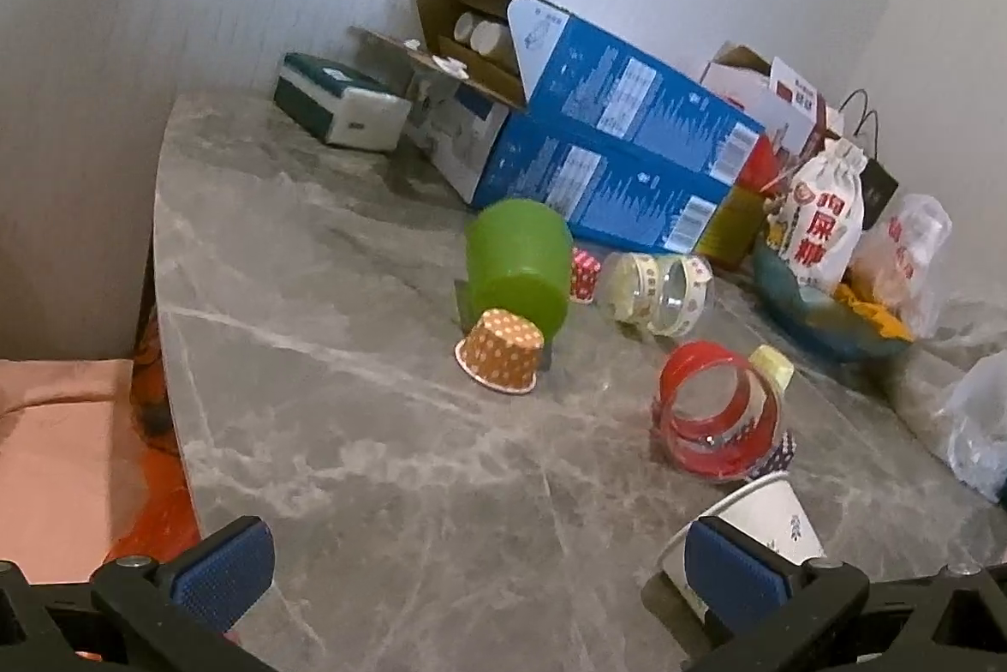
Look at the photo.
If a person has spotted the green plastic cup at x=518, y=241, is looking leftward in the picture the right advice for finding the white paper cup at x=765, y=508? No
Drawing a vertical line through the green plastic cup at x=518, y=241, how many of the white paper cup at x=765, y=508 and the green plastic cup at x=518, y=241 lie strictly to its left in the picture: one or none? None
